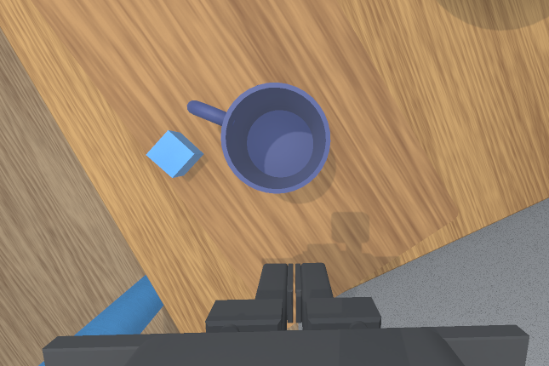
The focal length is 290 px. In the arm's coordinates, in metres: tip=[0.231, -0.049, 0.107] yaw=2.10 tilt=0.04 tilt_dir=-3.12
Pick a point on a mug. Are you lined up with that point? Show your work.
Mug: pixel (271, 136)
Spot straight below the gripper: (291, 210)
Gap right in the image ≈ -0.018 m
Gap up in the image ≈ 0.073 m
Image right, in the arm's axes = (cos(yaw), sin(yaw)) = (cos(2.10), sin(2.10)) = (-0.505, 0.863)
Image up, in the arm's axes = (-sin(yaw), cos(yaw)) = (-0.863, -0.505)
Move = gap right * image right + gap up * image up = -0.018 * (-0.505, 0.863) + 0.073 * (-0.863, -0.505) = (-0.054, -0.052) m
Goal = tip + move = (0.231, -0.049) + (-0.054, -0.052) = (0.177, -0.101) m
Length of the move = sqrt((-0.054)^2 + (-0.052)^2) = 0.075 m
Lined up (within 0.02 m)? 0.075 >= 0.02, so no
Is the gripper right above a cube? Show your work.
Cube: pixel (174, 154)
Spot straight below the gripper: (291, 210)
Gap right in the image ≈ -0.099 m
Gap up in the image ≈ 0.056 m
Image right, in the arm's axes = (cos(yaw), sin(yaw)) = (cos(2.10), sin(2.10)) = (-0.505, 0.863)
Image up, in the arm's axes = (-sin(yaw), cos(yaw)) = (-0.863, -0.505)
Move = gap right * image right + gap up * image up = -0.099 * (-0.505, 0.863) + 0.056 * (-0.863, -0.505) = (0.002, -0.114) m
Goal = tip + move = (0.231, -0.049) + (0.002, -0.114) = (0.233, -0.163) m
Length of the move = sqrt(0.002^2 + (-0.114)^2) = 0.114 m
Lined up (within 0.02 m)? 0.114 >= 0.02, so no
